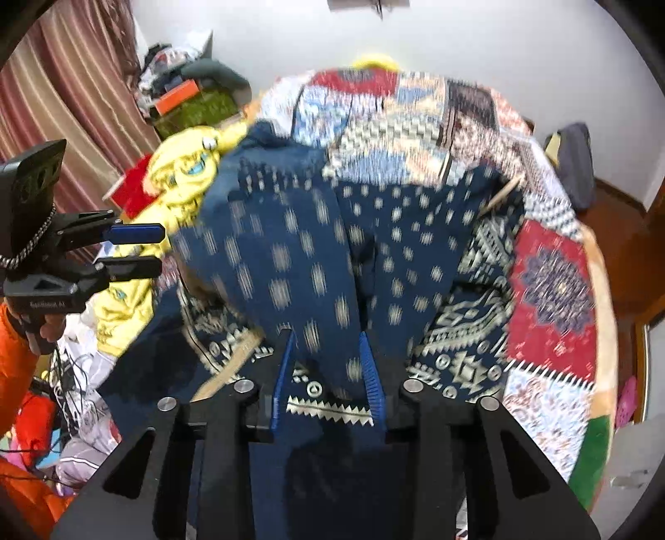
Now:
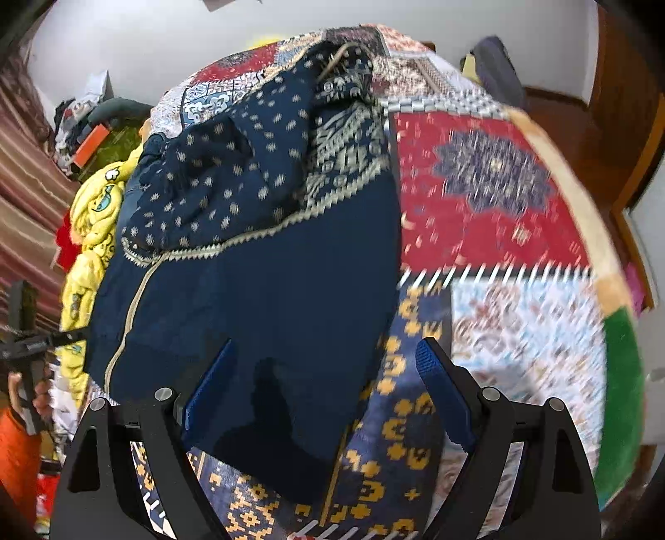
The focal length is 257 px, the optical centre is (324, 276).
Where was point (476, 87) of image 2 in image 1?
[564, 196]
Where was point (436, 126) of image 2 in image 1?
[530, 236]
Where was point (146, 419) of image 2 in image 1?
on the gripper
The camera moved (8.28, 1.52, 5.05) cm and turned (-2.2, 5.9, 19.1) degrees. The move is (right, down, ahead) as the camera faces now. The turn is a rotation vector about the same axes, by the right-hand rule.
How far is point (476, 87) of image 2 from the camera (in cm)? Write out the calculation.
Match in image 1: (564, 196)
Lens distortion: too large to triangulate
Depth by eye: about 26.4 cm
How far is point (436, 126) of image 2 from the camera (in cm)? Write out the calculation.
Match in image 1: (530, 236)
Lens distortion: too large to triangulate
Depth by eye: about 20.3 cm
